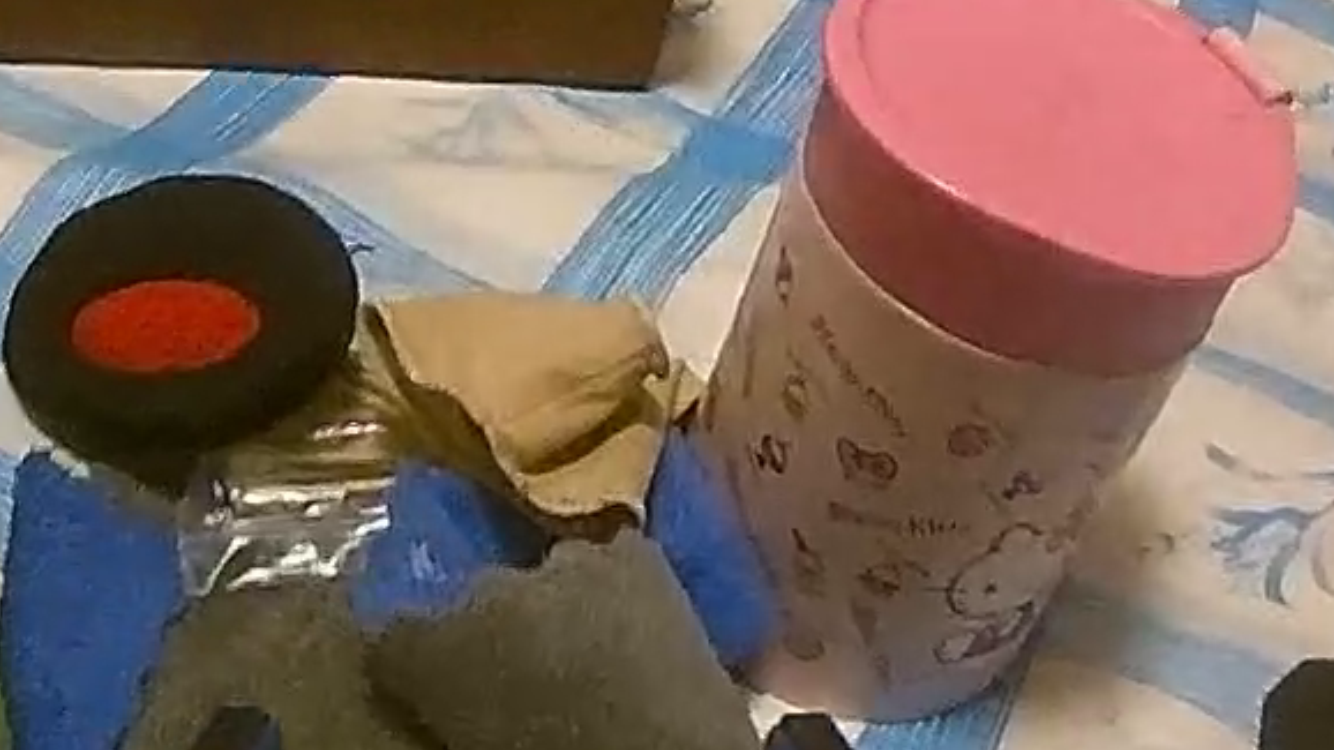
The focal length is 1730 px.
> From the viewpoint of the camera, is the beige sock to the right or left of the silver foil packet?
Right
> From the beige sock seen at (536, 416), in which camera directions and by how much does the blue cloth seen at (75, 624) lie? Left/right, up/down, forward/back please. Answer in inches. No need to be exact.
Left by 4 in; down by 2 in; forward by 0 in
> Can you confirm whether the beige sock is wider than 1 in? (Y/N)
Y
